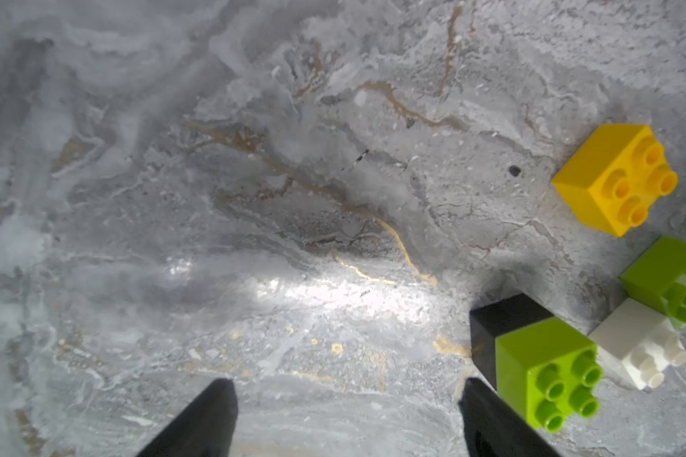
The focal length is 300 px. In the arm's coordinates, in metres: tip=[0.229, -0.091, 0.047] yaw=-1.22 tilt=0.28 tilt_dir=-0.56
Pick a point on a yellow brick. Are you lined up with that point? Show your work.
Yellow brick: at (617, 174)
Where the gripper would land: (329, 324)
Gap right in the image ≈ 0.112 m
Gap up in the image ≈ 0.061 m
Image right, in the arm's axes = (cos(yaw), sin(yaw)) = (cos(-1.22), sin(-1.22)) = (0.344, -0.939)
Image up, in the arm's axes = (-sin(yaw), cos(yaw)) = (0.939, 0.344)
Move = gap right · image right + gap up · image up = 0.112 · (0.344, -0.939) + 0.061 · (0.939, 0.344) = (0.096, -0.084) m
New position = tip + move = (0.229, -0.091) + (0.096, -0.084) = (0.325, -0.175) m
Length of the move = √(0.096² + (-0.084)²) = 0.128 m
Lined up (within 0.02 m)? 0.128 ≥ 0.02, so no
